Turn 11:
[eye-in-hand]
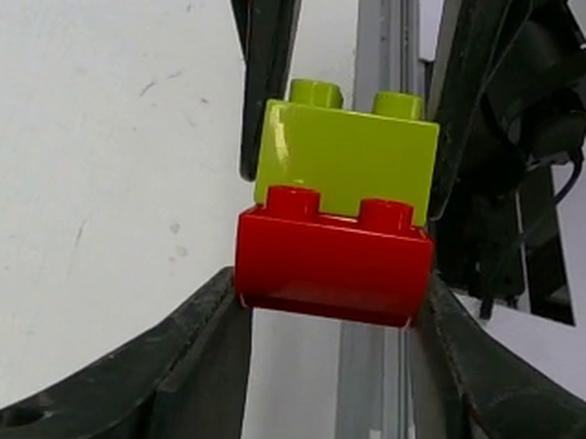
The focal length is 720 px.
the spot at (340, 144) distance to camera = 0.132 metres
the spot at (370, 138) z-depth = 0.132 metres
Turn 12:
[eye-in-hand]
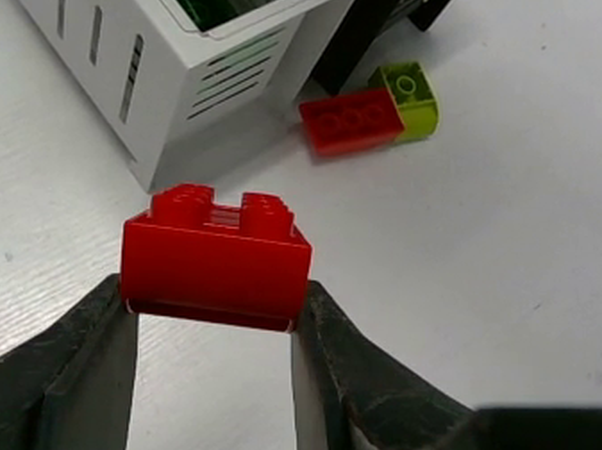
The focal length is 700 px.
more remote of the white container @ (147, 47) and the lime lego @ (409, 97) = The lime lego
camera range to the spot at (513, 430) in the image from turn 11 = 0.067 metres
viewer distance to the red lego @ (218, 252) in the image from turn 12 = 0.116 metres
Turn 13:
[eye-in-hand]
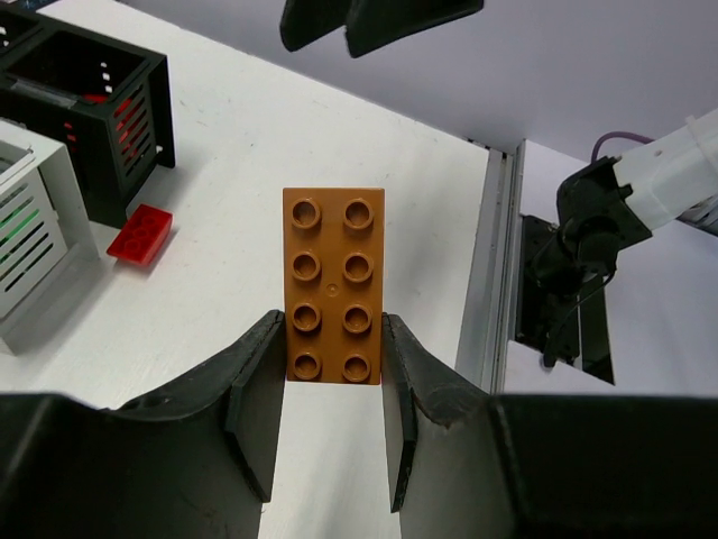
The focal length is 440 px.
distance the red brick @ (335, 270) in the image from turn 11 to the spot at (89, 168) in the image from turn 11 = 0.334 metres
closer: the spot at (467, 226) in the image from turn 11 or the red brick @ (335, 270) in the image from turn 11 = The red brick @ (335, 270) in the image from turn 11
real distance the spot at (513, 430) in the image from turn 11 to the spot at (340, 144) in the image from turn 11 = 0.075 metres
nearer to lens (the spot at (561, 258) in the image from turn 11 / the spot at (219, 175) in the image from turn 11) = The spot at (219, 175) in the image from turn 11
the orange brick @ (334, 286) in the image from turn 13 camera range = 0.136 metres
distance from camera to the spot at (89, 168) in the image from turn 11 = 0.429 metres
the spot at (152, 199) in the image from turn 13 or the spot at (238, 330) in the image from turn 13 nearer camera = The spot at (238, 330) in the image from turn 13
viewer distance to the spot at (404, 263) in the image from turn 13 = 0.492 metres
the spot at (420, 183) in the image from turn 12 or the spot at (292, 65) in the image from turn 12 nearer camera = The spot at (292, 65) in the image from turn 12
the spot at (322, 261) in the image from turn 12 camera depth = 0.425 metres
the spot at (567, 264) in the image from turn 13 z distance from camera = 0.465 metres
